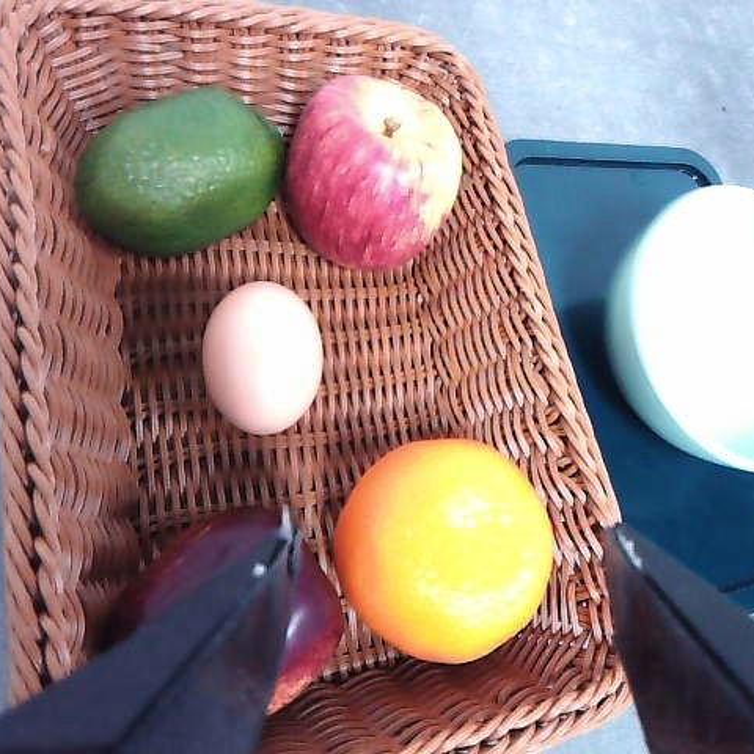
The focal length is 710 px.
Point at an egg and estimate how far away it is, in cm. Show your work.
Pixel: (261, 352)
Opposite edges: (263, 281), (263, 434)
Apparent size = 434 − 281 = 153 px
True size ≈ 5.9 cm
Distance from the camera = focal length × true size / apparent size = 710 × 5.9 / 153 = 27.4 cm
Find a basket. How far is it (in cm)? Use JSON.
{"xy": [443, 346], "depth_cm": 32.8}
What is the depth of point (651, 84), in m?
0.49
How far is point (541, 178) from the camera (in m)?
0.41
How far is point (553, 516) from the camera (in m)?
0.28
